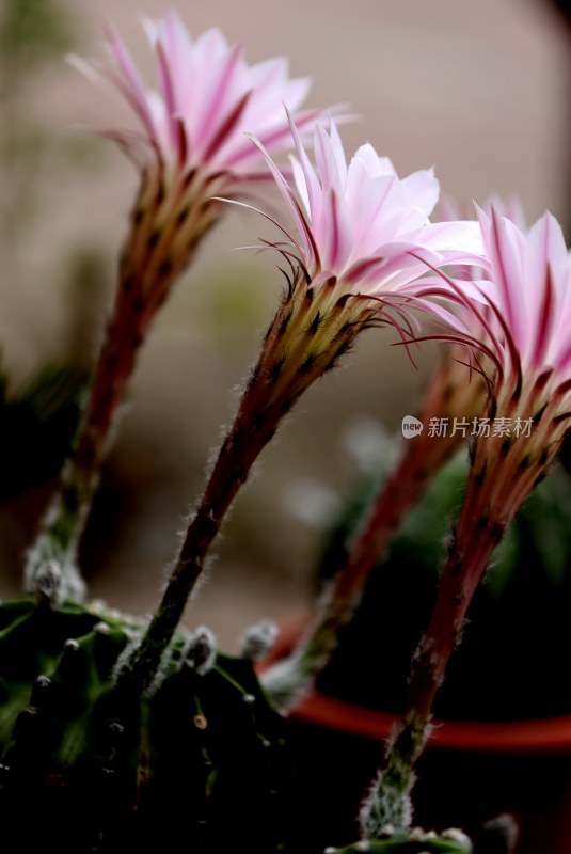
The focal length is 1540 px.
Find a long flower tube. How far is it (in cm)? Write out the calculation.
Position in the image: (167, 221)
Edge pixels: (30, 588), (222, 37)
Size in the image = √((222 - 30)² + (588 - 37)²) = 583 px
Physical size ≈ 20.1 cm
Distance = focal length · physical size / size in the image = 1540 · 20.1 / 583 = 53.1 cm
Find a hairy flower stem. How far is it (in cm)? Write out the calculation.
Position in the image: (450, 607)
Edge pixels: (370, 835), (508, 409)
Size in the image = √((508 - 370)² + (835 - 409)²) = 448 px
Physical size ≈ 12.7 cm
Distance = focal length · physical size / size in the image = 1540 · 12.7 / 448 = 43.7 cm
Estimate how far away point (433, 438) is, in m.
0.561
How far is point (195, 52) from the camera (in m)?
0.521
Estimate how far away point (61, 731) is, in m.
0.453
